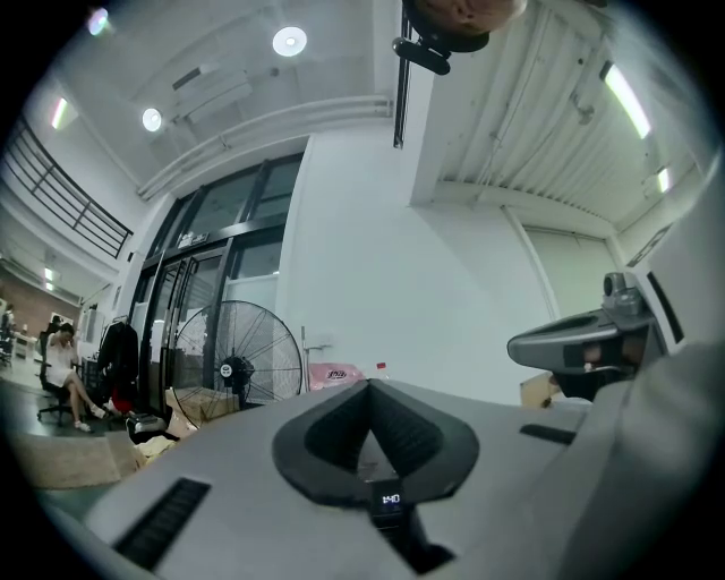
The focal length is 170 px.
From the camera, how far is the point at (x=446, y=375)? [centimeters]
The point at (x=446, y=375) is at a depth of 96.4 cm.
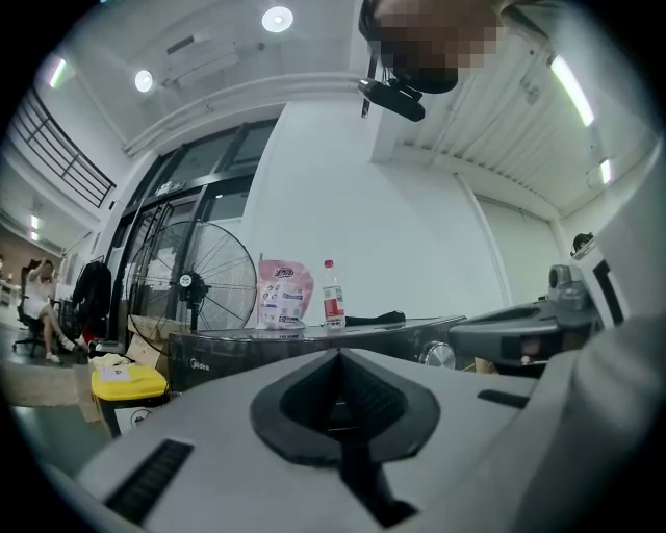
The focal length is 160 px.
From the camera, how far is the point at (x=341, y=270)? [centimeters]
The point at (x=341, y=270) is at a depth of 104.4 cm.
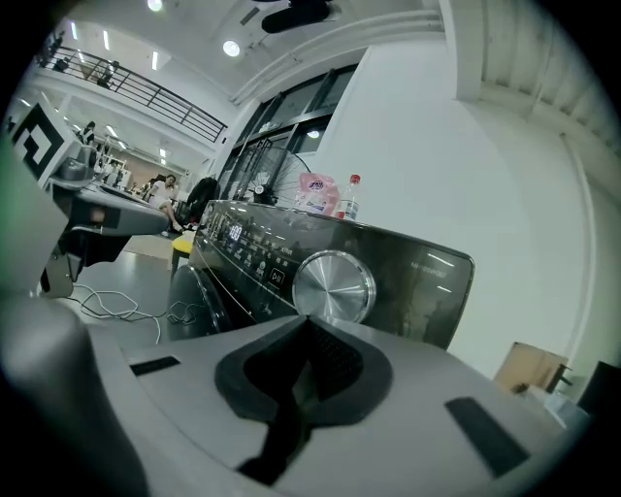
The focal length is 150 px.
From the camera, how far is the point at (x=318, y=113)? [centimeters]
The point at (x=318, y=113) is at a depth of 170.5 cm.
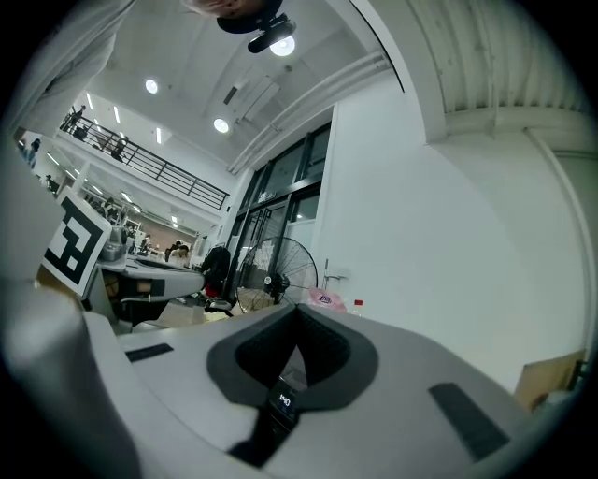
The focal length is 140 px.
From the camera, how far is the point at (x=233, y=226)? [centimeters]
The point at (x=233, y=226) is at a depth of 408.7 cm.
